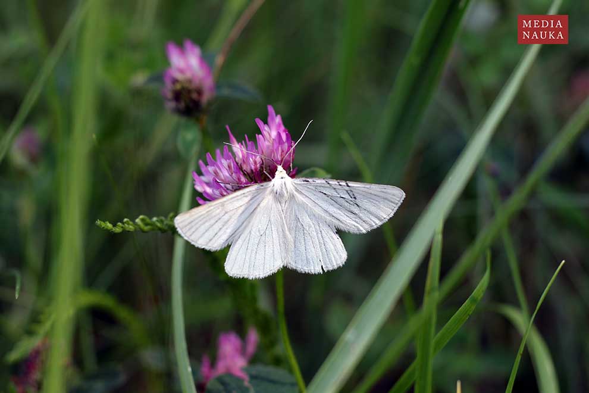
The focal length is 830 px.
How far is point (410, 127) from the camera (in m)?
0.208
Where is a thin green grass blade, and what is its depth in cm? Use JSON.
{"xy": [413, 244], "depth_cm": 13.3}
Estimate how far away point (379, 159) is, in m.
0.215
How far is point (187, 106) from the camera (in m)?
0.188
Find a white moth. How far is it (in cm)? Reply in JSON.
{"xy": [288, 223], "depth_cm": 15.9}
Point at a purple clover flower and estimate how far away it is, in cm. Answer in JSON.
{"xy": [246, 161], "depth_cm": 16.3}
